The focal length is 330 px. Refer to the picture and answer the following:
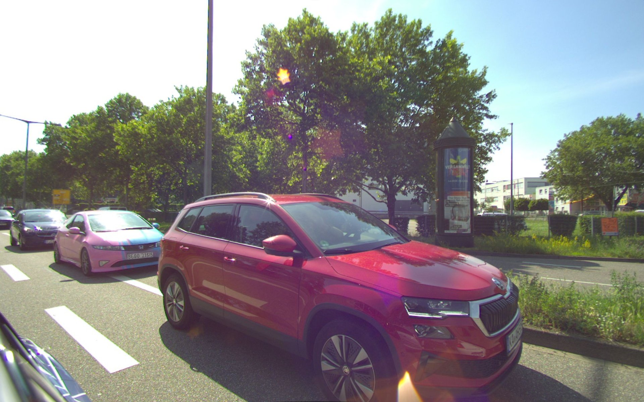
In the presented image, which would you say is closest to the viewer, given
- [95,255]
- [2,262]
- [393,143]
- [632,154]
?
[95,255]

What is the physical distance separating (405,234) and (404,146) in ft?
51.6

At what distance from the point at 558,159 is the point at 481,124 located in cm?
6224

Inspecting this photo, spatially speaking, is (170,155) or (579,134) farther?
(579,134)

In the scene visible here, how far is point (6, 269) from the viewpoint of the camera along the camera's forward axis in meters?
8.25

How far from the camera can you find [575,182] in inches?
2688

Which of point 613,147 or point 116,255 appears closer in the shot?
point 116,255

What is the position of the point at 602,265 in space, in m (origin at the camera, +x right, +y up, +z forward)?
(8.21, -1.82, 9.62)

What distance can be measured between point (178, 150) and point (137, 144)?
3.77 metres

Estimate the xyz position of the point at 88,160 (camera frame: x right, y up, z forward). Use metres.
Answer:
(-24.71, 4.08, 36.12)

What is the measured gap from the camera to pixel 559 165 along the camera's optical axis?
235 ft

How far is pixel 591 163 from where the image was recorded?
66.6 metres

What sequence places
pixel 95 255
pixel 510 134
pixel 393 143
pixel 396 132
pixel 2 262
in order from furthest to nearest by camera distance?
pixel 510 134, pixel 396 132, pixel 393 143, pixel 2 262, pixel 95 255

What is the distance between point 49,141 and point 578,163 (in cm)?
9332

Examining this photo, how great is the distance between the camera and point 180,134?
1055 inches

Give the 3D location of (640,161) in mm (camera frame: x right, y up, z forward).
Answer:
(60967, 7076, 63131)

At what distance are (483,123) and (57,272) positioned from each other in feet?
87.0

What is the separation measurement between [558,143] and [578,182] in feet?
28.5

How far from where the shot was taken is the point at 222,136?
87.3 ft

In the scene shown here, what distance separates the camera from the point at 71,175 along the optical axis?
1792 inches

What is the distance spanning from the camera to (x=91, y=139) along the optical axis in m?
35.9

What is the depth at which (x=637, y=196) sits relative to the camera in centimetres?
7590

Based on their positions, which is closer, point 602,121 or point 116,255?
point 116,255
